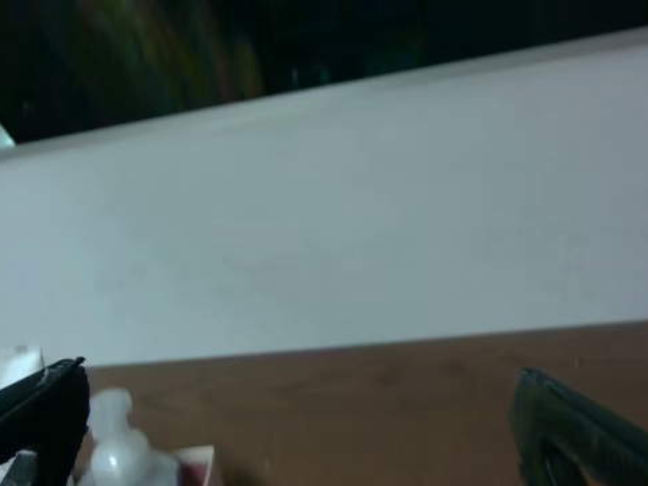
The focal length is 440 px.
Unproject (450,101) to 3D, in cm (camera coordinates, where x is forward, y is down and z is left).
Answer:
(55.4, -17.6, -15.6)

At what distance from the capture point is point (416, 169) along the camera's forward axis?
0.58 meters

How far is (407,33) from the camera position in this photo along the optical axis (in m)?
0.60

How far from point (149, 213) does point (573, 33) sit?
623 millimetres

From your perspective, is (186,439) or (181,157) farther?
(181,157)

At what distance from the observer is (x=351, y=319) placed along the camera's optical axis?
650 millimetres

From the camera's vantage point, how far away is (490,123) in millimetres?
559

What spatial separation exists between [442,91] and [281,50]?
23.4 cm

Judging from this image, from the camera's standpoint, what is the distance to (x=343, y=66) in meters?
0.62

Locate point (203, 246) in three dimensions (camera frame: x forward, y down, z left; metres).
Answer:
(0.631, 0.005, 0.178)

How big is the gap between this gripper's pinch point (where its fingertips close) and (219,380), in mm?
579

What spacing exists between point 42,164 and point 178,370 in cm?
37.2

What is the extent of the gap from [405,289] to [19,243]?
1.962 ft

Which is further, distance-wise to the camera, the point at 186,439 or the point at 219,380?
the point at 219,380

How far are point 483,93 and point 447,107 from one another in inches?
1.78

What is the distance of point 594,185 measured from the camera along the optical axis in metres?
0.57

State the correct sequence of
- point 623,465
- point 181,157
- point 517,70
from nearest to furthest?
point 623,465
point 517,70
point 181,157

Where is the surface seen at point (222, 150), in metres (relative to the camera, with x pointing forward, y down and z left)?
(0.590, -0.126, 0.140)

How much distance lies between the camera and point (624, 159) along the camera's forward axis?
0.56 m

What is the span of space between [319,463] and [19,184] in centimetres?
58.0

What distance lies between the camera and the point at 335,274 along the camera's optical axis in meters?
0.63

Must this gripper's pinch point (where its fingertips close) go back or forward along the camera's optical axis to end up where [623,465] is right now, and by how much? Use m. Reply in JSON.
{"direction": "back", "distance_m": 0.027}

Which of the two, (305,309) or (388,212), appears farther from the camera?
(305,309)

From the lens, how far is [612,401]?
0.49 meters

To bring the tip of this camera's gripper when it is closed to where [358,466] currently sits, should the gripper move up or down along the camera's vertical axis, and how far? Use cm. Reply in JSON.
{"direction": "down", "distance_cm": 18.9}

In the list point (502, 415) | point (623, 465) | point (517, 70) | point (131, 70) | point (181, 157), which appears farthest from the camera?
point (131, 70)

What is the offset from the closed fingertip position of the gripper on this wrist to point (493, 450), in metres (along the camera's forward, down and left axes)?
(0.346, 0.169, -0.172)
